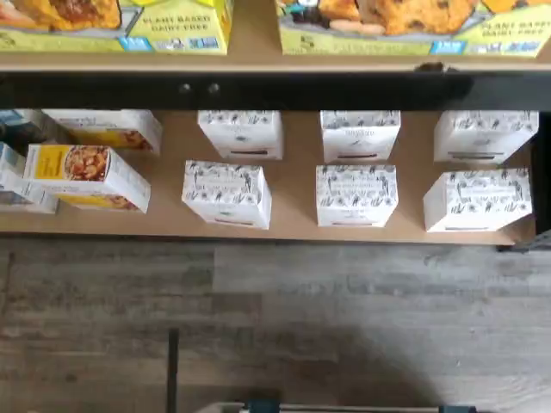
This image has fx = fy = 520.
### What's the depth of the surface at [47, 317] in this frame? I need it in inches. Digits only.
41.0

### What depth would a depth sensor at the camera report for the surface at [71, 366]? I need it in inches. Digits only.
40.0

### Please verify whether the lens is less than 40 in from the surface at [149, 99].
Yep

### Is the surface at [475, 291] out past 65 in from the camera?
Nope

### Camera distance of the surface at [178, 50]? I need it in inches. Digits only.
13.0

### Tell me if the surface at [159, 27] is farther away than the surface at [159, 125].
Nope

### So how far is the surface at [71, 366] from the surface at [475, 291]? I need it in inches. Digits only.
31.1

